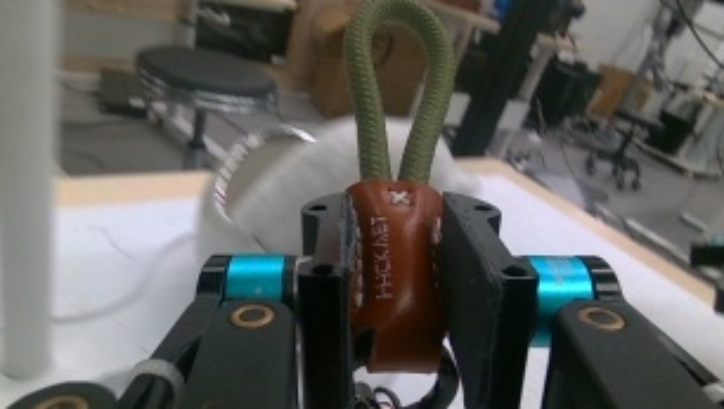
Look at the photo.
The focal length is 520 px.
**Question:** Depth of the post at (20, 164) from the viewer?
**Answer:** The post at (20, 164) sits about 0.18 m away.

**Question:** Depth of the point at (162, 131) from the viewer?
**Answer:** The point at (162, 131) sits about 2.10 m away.

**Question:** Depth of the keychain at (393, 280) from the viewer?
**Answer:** The keychain at (393, 280) sits about 0.10 m away.

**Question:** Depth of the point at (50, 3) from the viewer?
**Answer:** The point at (50, 3) sits about 0.17 m away.

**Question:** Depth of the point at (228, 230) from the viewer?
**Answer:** The point at (228, 230) sits about 0.24 m away.

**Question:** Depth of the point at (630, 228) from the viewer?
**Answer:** The point at (630, 228) sits about 2.88 m away.

